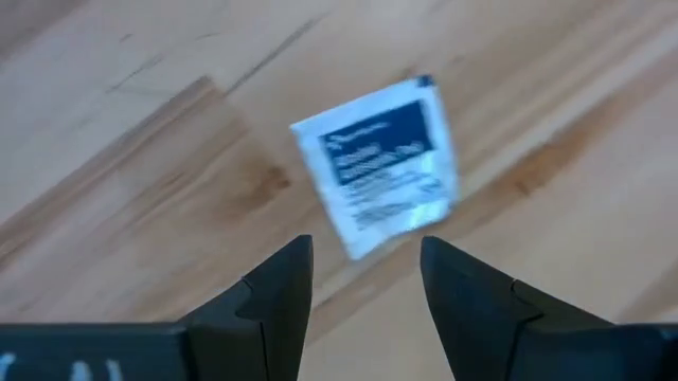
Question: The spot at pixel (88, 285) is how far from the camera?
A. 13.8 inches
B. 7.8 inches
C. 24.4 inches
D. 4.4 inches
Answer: D

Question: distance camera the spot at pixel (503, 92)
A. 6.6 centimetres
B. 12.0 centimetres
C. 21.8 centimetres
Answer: B

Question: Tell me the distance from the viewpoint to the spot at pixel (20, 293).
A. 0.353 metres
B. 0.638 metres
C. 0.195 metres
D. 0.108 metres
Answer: D

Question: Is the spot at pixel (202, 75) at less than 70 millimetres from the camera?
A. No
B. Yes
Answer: A

